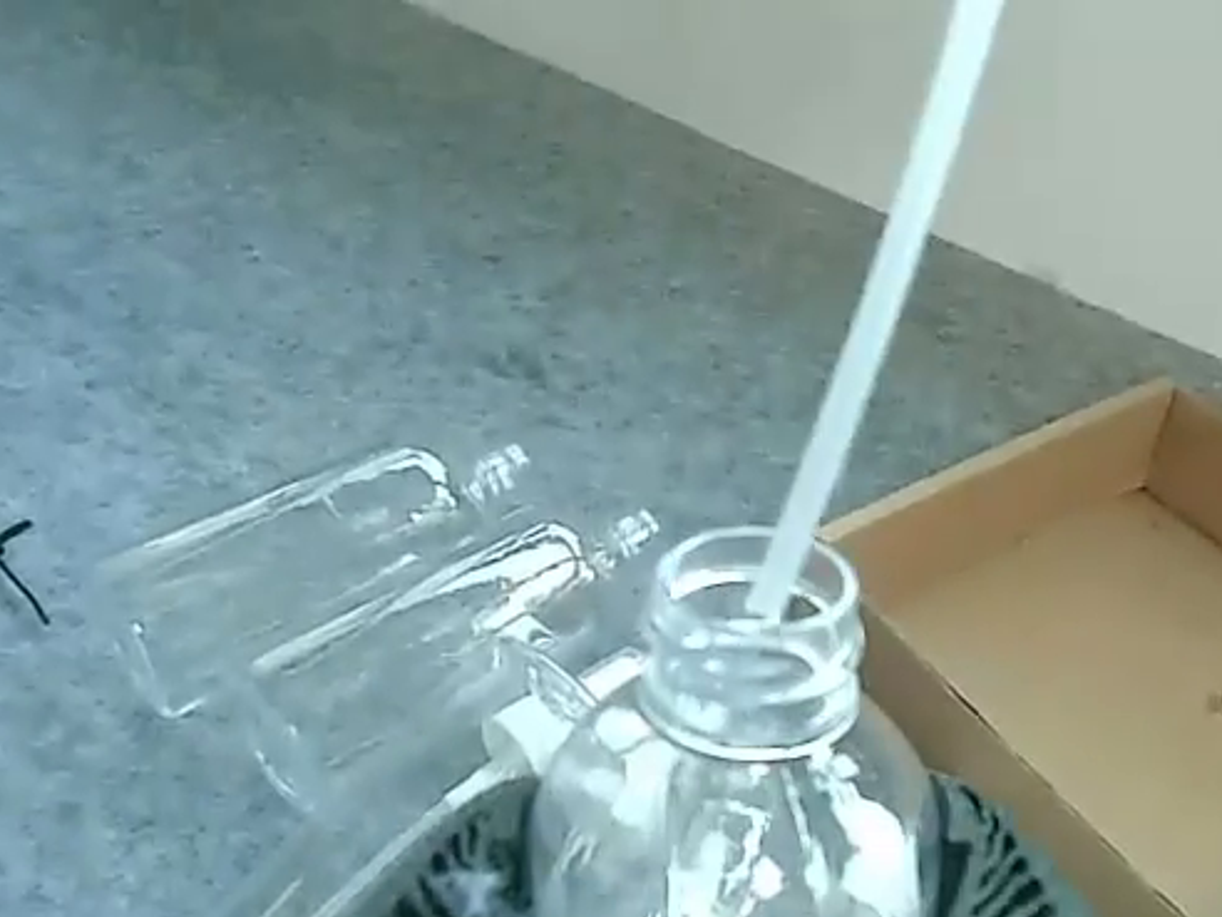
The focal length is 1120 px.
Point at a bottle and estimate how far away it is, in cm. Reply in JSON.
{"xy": [726, 821], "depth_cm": 10.6}
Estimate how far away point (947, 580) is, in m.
0.333
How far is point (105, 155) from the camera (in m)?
0.448
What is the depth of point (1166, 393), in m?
0.352
